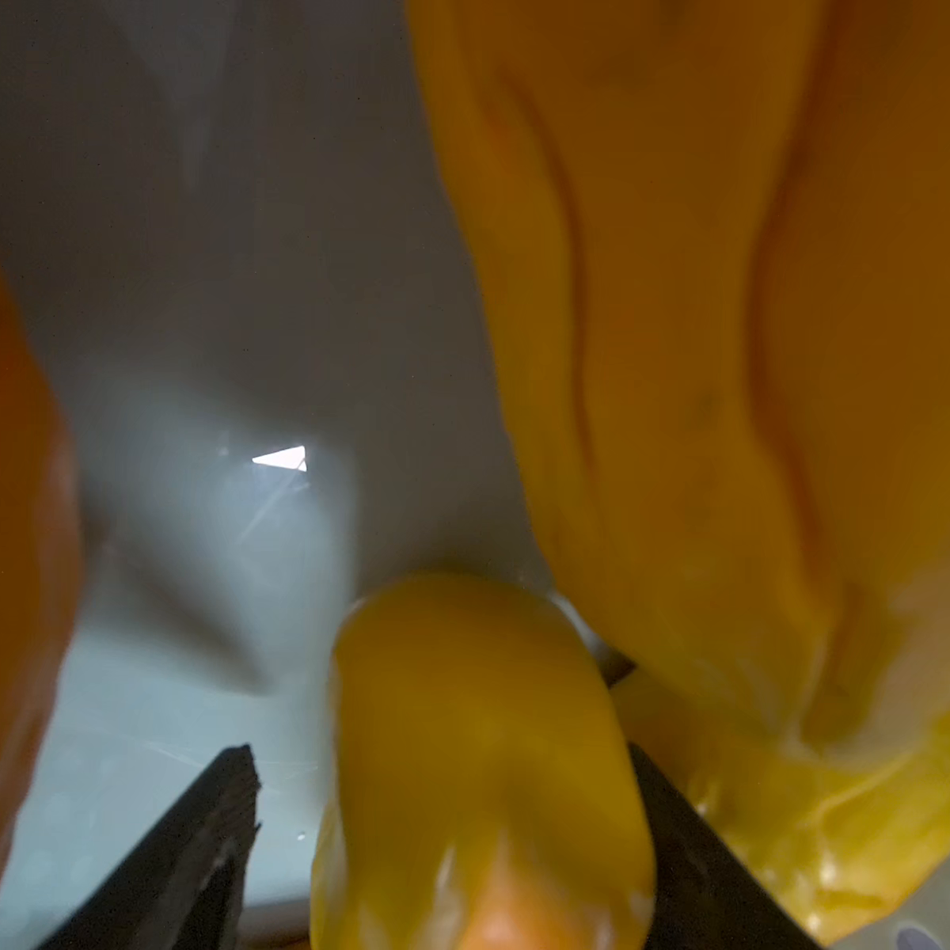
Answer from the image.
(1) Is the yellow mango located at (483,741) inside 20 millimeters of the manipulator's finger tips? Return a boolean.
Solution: False
